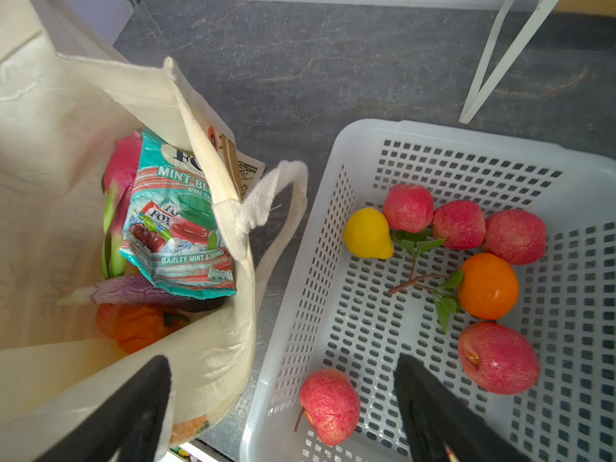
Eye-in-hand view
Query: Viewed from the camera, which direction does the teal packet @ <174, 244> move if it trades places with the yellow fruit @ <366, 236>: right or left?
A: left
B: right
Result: B
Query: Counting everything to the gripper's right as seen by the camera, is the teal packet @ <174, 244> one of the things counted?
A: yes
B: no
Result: B
